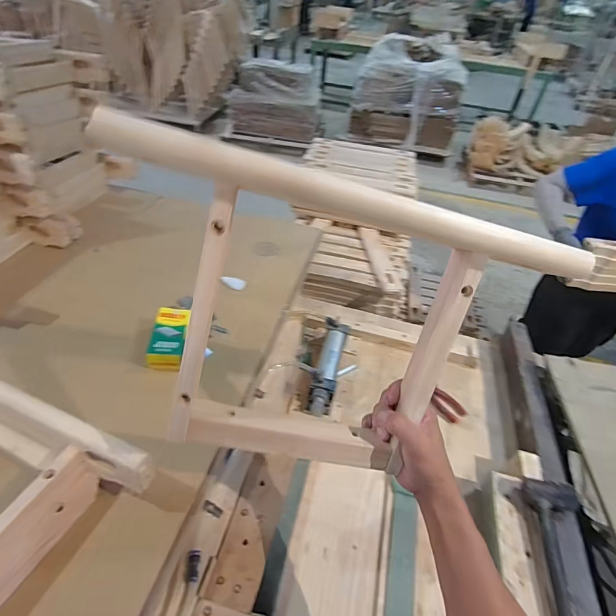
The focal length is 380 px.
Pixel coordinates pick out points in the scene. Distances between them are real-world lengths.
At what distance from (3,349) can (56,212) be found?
0.39 metres

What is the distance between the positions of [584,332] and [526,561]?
117.5cm

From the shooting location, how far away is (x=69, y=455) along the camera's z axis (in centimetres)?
52.9

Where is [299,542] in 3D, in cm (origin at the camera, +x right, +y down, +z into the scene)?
(-1.5, 41.9, 68.6)

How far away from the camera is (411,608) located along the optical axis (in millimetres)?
630

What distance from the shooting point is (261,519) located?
2.179 ft

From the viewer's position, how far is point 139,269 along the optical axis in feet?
3.42

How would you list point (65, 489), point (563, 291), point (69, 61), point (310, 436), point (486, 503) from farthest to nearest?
point (563, 291)
point (69, 61)
point (486, 503)
point (65, 489)
point (310, 436)

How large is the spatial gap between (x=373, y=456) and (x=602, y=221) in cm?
134.5

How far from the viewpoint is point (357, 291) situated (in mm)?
1410

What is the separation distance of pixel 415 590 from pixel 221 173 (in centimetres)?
72.3

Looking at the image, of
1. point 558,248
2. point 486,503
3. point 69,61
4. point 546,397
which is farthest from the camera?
point 69,61

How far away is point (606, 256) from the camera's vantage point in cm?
119.8

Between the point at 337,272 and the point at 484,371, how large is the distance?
653 mm

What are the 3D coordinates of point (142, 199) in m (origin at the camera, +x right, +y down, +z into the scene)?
(-0.539, -0.353, 1.251)

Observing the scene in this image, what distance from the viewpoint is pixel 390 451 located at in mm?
485

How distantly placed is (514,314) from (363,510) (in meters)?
1.90

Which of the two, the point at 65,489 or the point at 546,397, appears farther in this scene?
the point at 546,397

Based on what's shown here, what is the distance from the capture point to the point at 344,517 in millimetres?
734

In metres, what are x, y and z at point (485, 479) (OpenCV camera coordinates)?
(0.377, 0.365, 0.818)

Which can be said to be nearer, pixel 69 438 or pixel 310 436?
pixel 310 436

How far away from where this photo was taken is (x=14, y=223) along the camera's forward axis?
3.171ft

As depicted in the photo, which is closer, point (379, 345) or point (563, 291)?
point (379, 345)
